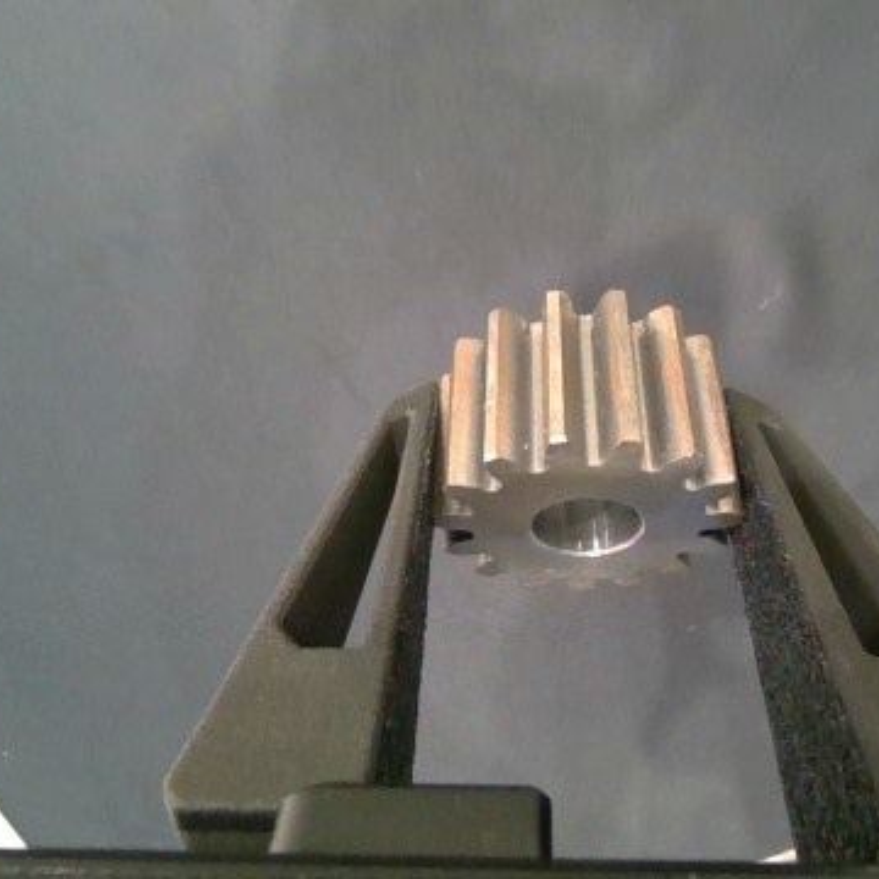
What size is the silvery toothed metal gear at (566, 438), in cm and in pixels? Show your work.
Real size ≈ 3.8 cm
Opposite edges: (443, 438), (728, 438)
Apparent size = 728 - 443 = 285 px
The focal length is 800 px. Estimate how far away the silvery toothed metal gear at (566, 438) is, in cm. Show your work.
Depth = focal length × real size / apparent size = 800 × 3.8 / 285 = 10.7 cm
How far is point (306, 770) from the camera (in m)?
0.07
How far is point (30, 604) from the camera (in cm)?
36.1
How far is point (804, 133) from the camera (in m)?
0.28
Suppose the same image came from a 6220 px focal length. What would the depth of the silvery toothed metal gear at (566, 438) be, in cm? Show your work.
Depth = focal length × real size / apparent size = 6220 × 3.8 / 285 = 82.9 cm
